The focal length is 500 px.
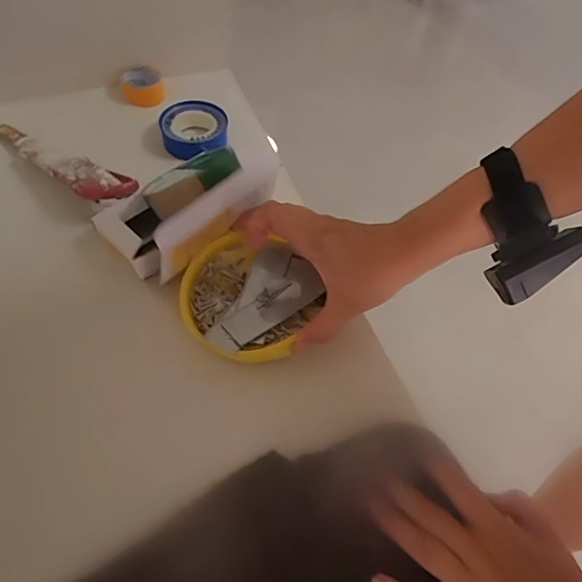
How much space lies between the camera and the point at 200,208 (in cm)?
35.9

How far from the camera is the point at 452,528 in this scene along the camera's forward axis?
0.309 meters

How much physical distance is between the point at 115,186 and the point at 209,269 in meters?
0.108

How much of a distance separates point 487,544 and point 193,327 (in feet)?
0.791

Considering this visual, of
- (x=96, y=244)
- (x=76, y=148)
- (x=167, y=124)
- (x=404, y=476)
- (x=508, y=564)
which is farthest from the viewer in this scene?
(x=76, y=148)

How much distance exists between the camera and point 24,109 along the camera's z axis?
566mm

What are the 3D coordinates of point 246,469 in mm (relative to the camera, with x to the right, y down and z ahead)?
(-30, 117, 331)

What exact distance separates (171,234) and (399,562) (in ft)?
0.835

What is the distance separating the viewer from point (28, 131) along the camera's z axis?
1.938 ft

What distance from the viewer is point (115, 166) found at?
0.686 meters

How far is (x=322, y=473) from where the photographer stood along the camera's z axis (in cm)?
33.2

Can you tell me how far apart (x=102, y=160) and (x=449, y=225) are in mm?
513

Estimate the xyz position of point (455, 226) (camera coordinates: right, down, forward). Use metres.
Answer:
(0.111, -0.044, 0.337)

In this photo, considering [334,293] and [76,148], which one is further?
[76,148]

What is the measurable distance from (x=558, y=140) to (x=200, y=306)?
27.1cm

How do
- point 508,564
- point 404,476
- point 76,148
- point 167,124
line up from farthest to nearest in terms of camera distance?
point 76,148, point 167,124, point 404,476, point 508,564

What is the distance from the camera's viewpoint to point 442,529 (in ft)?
1.013

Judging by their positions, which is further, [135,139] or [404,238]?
[135,139]

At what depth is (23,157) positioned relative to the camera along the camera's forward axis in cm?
46.8

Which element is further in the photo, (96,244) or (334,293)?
(96,244)

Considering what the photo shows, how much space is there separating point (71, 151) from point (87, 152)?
20 millimetres

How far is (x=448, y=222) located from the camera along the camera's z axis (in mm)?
337

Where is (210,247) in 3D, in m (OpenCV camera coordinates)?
(-0.065, -0.036, 0.403)
